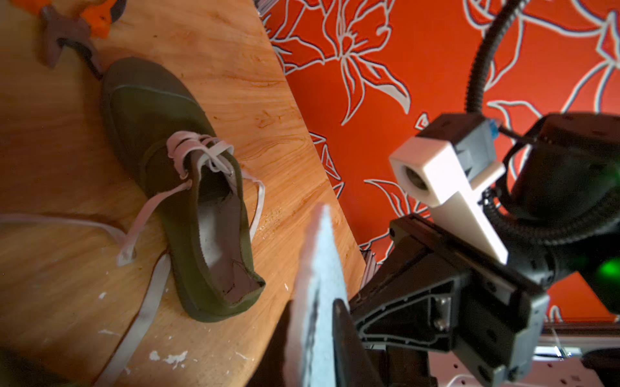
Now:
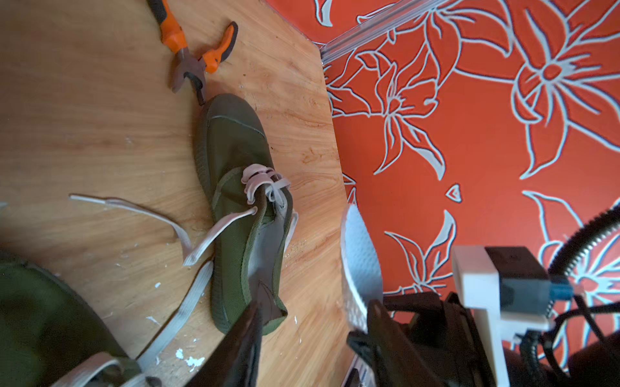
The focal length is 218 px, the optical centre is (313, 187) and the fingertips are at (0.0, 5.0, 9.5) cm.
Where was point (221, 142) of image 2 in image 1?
[133, 116]
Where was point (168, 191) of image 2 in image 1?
[85, 190]
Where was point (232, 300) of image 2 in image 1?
[194, 285]
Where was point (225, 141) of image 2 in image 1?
[139, 114]
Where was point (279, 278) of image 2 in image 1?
[252, 251]
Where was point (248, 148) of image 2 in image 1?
[171, 117]
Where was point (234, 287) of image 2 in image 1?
[192, 272]
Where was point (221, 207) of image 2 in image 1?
[153, 191]
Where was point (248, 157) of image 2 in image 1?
[173, 128]
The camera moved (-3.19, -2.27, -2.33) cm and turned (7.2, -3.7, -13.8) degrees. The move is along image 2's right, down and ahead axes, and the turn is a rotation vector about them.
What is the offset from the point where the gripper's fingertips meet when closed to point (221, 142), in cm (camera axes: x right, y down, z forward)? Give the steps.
Match in image 1: (133, 116)
Lens distortion: small
Without the rotation = (133, 116) rotated by (-7.2, 3.7, 13.8) degrees = (179, 112)
Shift in x = 179 - 221 = -42 px
Pixels from centre = 179 - 313 = -134 px
Depth = (focal length * move right - pixels from centre * move ahead) / shift = (218 * (-3.19) - (-134) * (-2.33)) / (-42) = (-695.42 - 312.22) / (-42) = -1007.64 / (-42) = 24.0 cm
Right of the camera ≈ -10.2 cm
Down from the camera ≈ -4.6 cm
From the fingertips = (right, down, depth) - fingertips = (-10.2, -4.6, 24.0) - (0.0, 5.0, 9.5) = (-10.2, -9.6, 14.5) cm
Between the fingers? no
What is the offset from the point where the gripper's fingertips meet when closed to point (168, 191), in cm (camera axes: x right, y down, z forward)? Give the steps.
Match in image 1: (85, 190)
Lens distortion: small
Without the rotation = (85, 190) rotated by (-7.2, 3.7, 13.8) degrees = (116, 167)
Shift in x = 116 - 168 = -52 px
Pixels from centre = 116 - 313 = -197 px
Depth = (focal length * move right - pixels from centre * move ahead) / shift = (218 * (-3.19) - (-197) * (-2.33)) / (-52) = (-695.42 - 459.01) / (-52) = -1154.43 / (-52) = 22.2 cm
Right of the camera = (x - centre x) * depth / focal length = (168 - 313) * 22.2 / 218 = -14.8 cm
Down from the camera = (y - centre y) * depth / focal length = (191 - 187) * 22.2 / 218 = 0.4 cm
From the fingertips = (right, down, depth) - fingertips = (-14.8, 0.4, 22.2) - (0.0, 5.0, 9.5) = (-14.8, -4.6, 12.7) cm
Between the fingers? no
